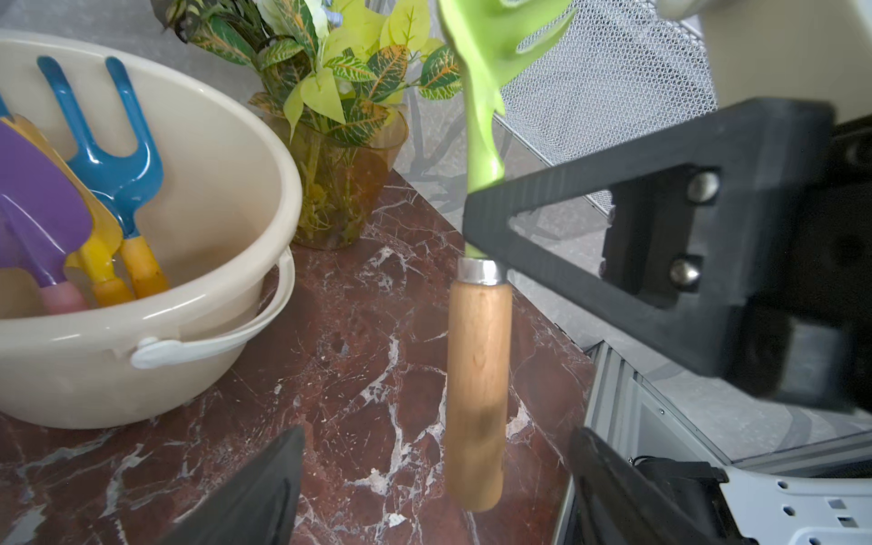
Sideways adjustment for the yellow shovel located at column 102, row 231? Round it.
0.23m left

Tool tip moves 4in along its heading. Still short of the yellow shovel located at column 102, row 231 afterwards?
yep

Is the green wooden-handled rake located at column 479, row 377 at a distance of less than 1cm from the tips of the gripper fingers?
nope

